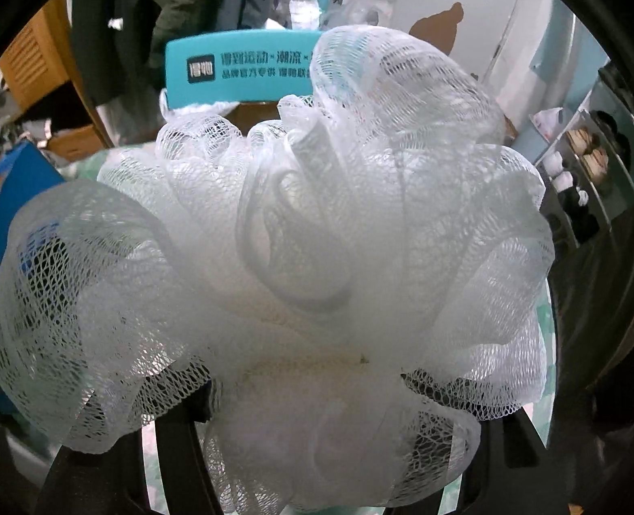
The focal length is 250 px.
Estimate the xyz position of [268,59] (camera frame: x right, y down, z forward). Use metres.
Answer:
(-0.066, -0.288, 0.273)

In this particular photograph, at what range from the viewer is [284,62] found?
0.28m

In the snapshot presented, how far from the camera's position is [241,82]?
297mm

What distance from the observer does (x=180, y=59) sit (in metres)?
0.24

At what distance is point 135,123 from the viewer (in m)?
0.49

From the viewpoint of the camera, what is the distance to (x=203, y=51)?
0.797ft

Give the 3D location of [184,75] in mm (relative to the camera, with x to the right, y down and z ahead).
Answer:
(-199, -279, 267)

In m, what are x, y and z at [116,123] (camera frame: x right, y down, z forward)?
(-0.531, -0.359, 0.432)

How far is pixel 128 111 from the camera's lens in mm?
444

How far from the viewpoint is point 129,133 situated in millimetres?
488

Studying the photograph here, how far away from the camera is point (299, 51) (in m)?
0.27

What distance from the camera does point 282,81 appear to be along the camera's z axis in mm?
306

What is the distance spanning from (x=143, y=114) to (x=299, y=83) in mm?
518
